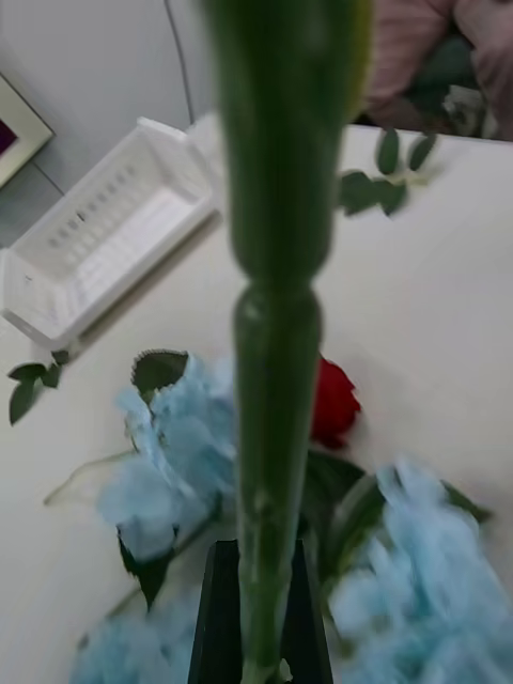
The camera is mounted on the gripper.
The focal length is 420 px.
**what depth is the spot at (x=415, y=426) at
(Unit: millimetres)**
about 302 millimetres

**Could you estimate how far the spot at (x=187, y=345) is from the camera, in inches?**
about 19.8 inches

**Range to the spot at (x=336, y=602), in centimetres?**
about 20.7 centimetres

